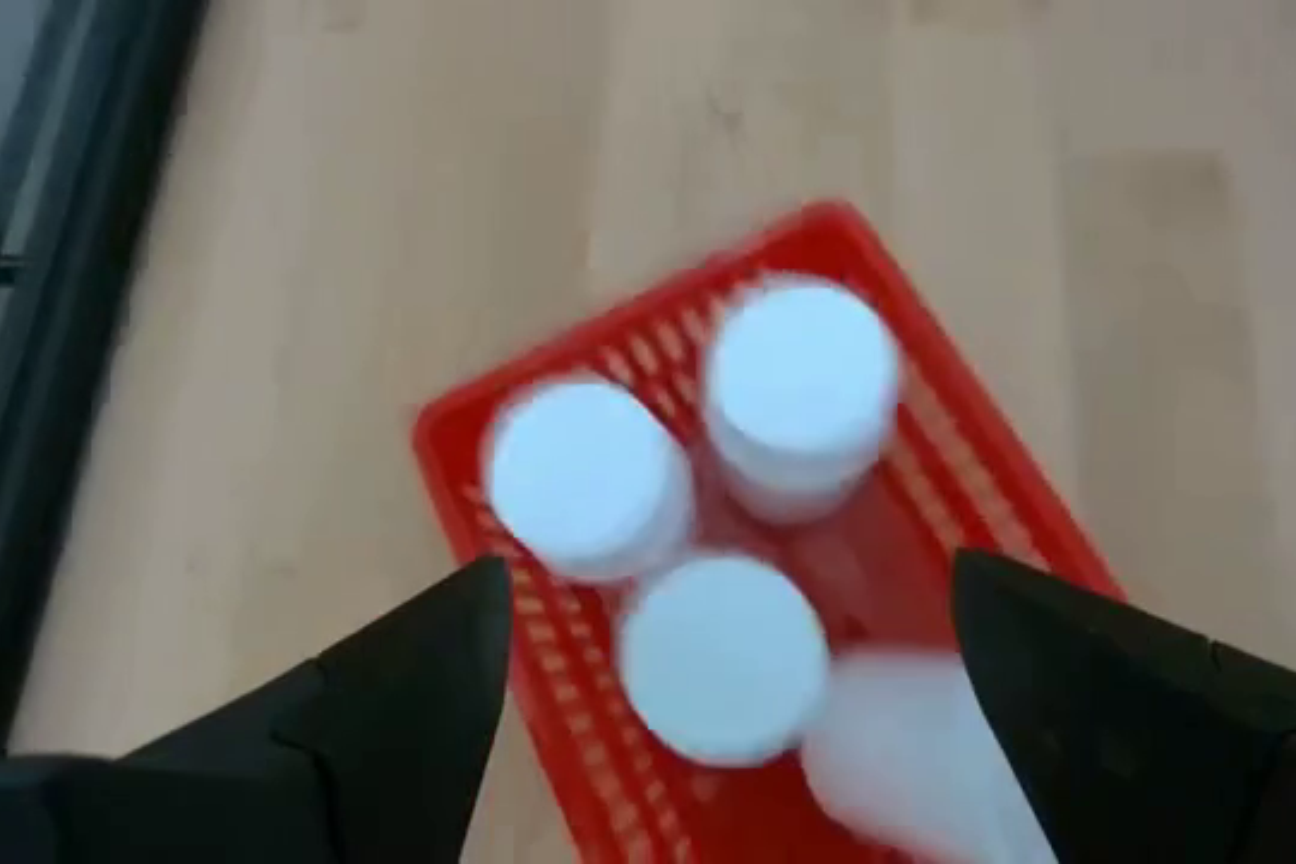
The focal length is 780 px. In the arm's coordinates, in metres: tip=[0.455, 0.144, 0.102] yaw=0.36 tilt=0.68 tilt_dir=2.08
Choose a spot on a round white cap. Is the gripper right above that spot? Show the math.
Round white cap: pixel (726, 651)
Spot straight below the gripper: (732, 599)
Offset right in the picture ~ -0.001 m
Offset up in the picture ~ -0.008 m
Picture right, in the arm's axes = (cos(yaw), sin(yaw)) = (cos(0.36), sin(0.36)) = (0.936, 0.352)
Picture up, in the arm's axes = (-sin(yaw), cos(yaw)) = (-0.352, 0.936)
Move = offset right * picture right + offset up * picture up = -0.001 * (0.936, 0.352) + (-0.008) * (-0.352, 0.936) = (0.002, -0.008) m
Target = tip + move = (0.455, 0.144) + (0.002, -0.008) = (0.457, 0.136) m
Distance to move = sqrt(0.002**2 + (-0.008)**2) = 0.008 m
Lined up (within 0.02 m)? 0.008 < 0.02, so yes
